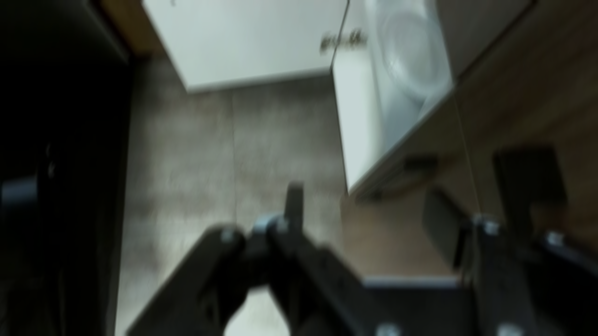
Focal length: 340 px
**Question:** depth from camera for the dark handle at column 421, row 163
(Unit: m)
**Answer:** about 0.345 m

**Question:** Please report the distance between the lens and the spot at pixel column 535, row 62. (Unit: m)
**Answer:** about 0.210 m

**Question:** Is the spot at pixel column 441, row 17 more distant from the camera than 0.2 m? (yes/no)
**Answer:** yes

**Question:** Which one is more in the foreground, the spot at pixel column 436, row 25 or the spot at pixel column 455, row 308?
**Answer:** the spot at pixel column 455, row 308

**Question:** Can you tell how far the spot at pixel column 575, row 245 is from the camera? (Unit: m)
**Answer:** about 0.111 m

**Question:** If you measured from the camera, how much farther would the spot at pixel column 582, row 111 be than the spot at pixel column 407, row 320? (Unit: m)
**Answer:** about 0.102 m

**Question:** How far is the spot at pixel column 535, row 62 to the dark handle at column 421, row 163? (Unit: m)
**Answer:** about 0.149 m

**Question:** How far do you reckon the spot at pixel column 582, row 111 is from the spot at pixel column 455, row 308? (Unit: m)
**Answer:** about 0.161 m

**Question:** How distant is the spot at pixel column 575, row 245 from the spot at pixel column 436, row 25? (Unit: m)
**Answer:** about 0.414 m

